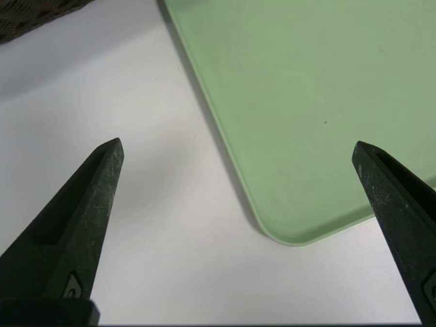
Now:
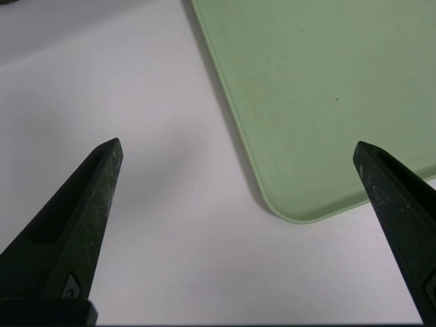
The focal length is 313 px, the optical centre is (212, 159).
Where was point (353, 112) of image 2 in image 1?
[342, 133]
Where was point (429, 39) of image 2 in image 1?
[413, 57]
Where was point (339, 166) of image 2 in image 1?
[330, 186]
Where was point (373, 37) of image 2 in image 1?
[358, 57]
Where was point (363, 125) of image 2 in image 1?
[352, 145]
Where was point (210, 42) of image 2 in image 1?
[199, 71]
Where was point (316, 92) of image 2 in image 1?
[304, 115]
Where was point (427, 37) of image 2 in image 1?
[410, 55]
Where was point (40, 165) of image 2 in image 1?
[41, 198]
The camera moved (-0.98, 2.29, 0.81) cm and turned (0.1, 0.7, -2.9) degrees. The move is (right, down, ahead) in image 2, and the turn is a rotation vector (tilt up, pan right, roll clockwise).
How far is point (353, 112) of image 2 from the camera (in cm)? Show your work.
Same point in image 1: (342, 133)
Lens distortion: small
With the camera's turn undone = (342, 133) rotated by (-0.1, -0.7, 2.9) degrees = (339, 140)
Parallax in y = 140 - 112 = 28 px
Pixels from centre = 140 - 159 = -19 px
Depth = (focal length * move down - pixels from centre * move ahead) / parallax = (313 * 2.29 - (-19) * 0.81) / 28 = (716.77 - (-15.39)) / 28 = 732.16 / 28 = 26.1 cm
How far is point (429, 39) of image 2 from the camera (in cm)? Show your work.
Same point in image 1: (413, 57)
Lens distortion: small
With the camera's turn undone = (413, 57) rotated by (-0.1, -0.7, 2.9) degrees = (412, 69)
Parallax in y = 69 - 39 = 30 px
Pixels from centre = 69 - 159 = -90 px
Depth = (focal length * move down - pixels from centre * move ahead) / parallax = (313 * 2.29 - (-90) * 0.81) / 30 = (716.77 - (-72.9)) / 30 = 789.67 / 30 = 26.3 cm
